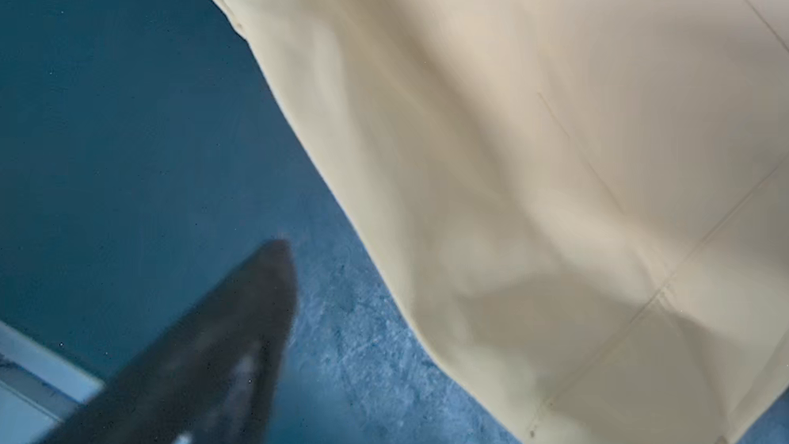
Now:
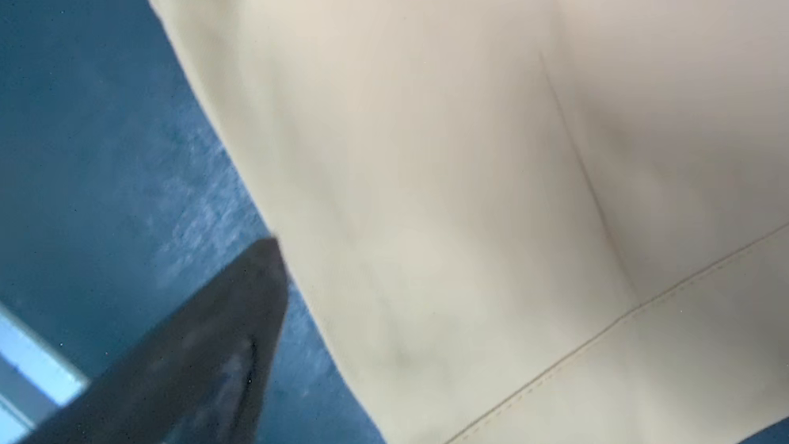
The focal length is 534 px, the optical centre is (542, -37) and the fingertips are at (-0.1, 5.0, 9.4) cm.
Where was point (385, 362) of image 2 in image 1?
[476, 342]
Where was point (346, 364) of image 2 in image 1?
[448, 359]
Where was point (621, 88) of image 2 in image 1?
[609, 101]
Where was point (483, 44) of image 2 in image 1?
[495, 99]
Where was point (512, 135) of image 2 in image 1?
[536, 163]
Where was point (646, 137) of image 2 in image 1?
[640, 134]
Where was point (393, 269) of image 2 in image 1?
[468, 276]
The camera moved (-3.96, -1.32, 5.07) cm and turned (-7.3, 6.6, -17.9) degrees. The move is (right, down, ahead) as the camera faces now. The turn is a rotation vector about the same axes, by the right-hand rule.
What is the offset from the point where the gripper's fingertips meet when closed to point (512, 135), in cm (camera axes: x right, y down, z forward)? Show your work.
In image 1: (536, 163)
Lens distortion: small
Corrected for the turn = (536, 163) rotated by (7.3, -6.6, 17.9) degrees = (427, 71)
Parallax in x = 427 − 512 = -85 px
Pixels from centre = 427 − 542 = -115 px
Depth = (focal length × move right − pixels from centre × move ahead) / parallax = (534 × (-3.96) − (-115) × 5.07) / (-85) = (-2114.64 − (-583.05)) / (-85) = -1531.59 / (-85) = 18.0 cm
Right of the camera ≈ -1.0 cm
Down from the camera ≈ 5.4 cm
From the fingertips = (right, down, depth) − fingertips = (-1.0, 5.4, 18.0) − (-0.1, 5.0, 9.4) = (-0.9, 0.4, 8.6) cm
Would closing now pinch that exact spot? no
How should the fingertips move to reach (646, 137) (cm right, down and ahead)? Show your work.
In image 1: (640, 134)
Lens distortion: small
Corrected for the turn = (640, 134) rotated by (7.3, -6.6, 17.9) degrees = (532, 73)
Parallax in x = 532 − 646 = -114 px
Pixels from centre = 532 − 542 = -10 px
Depth = (focal length × move right − pixels from centre × move ahead) / parallax = (534 × (-3.96) − (-10) × 5.07) / (-114) = (-2114.64 − (-50.7)) / (-114) = -2063.94 / (-114) = 18.1 cm
Right of the camera ≈ 3.5 cm
Down from the camera ≈ 5.5 cm
From the fingertips = (right, down, depth) − fingertips = (3.5, 5.5, 18.1) − (-0.1, 5.0, 9.4) = (3.6, 0.5, 8.7) cm
Would closing now pinch that exact spot? no
